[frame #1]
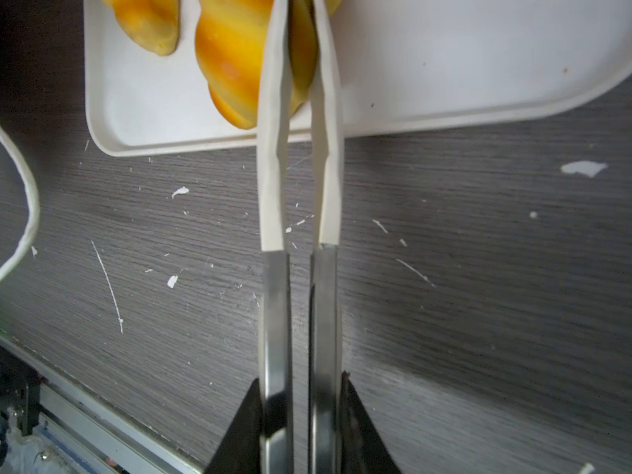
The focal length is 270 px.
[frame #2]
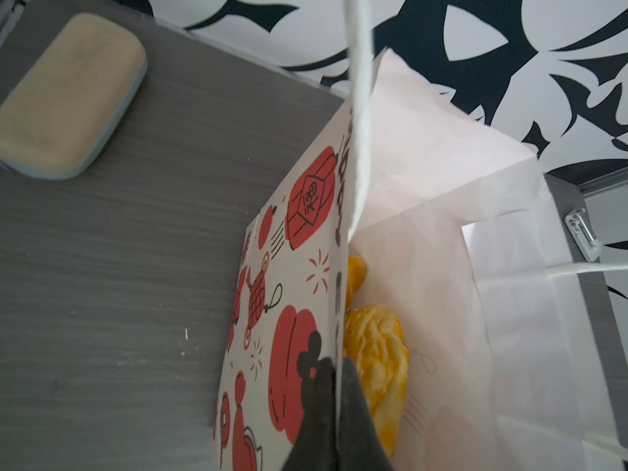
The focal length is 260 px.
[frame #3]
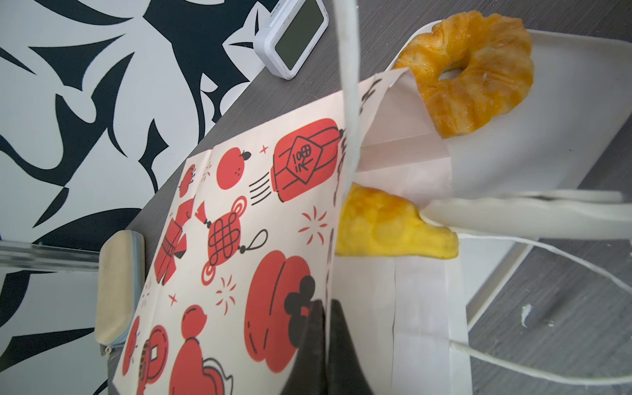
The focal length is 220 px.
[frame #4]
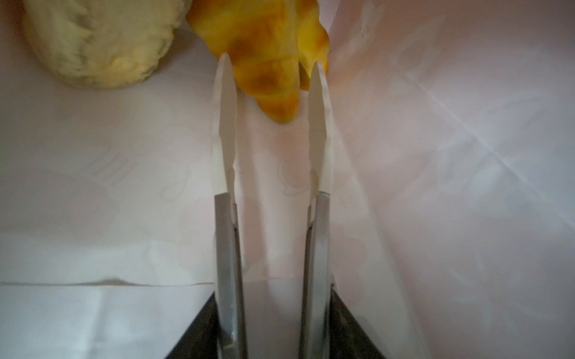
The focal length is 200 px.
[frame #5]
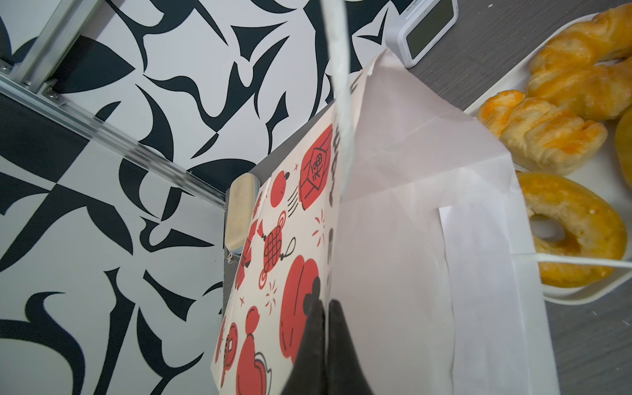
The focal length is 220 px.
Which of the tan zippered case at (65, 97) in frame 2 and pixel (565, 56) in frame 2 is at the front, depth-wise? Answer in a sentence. The nearer one is the tan zippered case at (65, 97) in frame 2.
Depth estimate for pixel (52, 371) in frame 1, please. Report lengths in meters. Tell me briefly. About 0.247 m from the camera.
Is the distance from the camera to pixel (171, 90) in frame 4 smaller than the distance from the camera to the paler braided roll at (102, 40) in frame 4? no
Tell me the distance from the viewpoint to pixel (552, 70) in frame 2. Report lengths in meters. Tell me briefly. About 0.396 m from the camera.
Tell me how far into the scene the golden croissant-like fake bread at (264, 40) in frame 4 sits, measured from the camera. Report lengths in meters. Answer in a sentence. It's about 0.142 m away.
